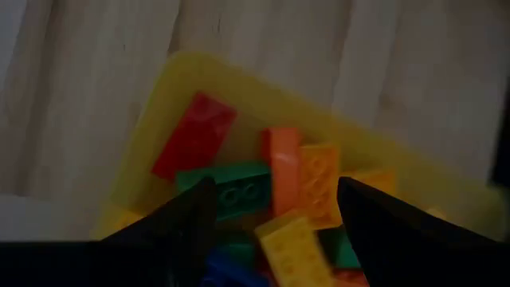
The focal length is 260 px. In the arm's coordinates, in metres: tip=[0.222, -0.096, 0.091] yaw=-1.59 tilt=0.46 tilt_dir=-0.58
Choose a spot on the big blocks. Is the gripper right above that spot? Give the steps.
Big blocks: at (274, 195)
Spot straight below the gripper: (248, 178)
Offset right in the image ≈ 0.017 m
Offset up in the image ≈ -0.012 m
Image right, in the arm's axes = (cos(yaw), sin(yaw)) = (cos(-1.59), sin(-1.59)) = (-0.019, -1.000)
Image up, in the arm's axes = (-sin(yaw), cos(yaw)) = (1.000, -0.019)
Move = offset right · image right + offset up · image up = 0.017 · (-0.019, -1.000) + (-0.012) · (1.000, -0.019) = (-0.012, -0.017) m
Goal = tip + move = (0.222, -0.096) + (-0.012, -0.017) = (0.210, -0.113) m
Distance to move = √((-0.012)² + (-0.017)²) = 0.021 m
Lined up (within 0.02 m)? 0.021 ≥ 0.02, so no
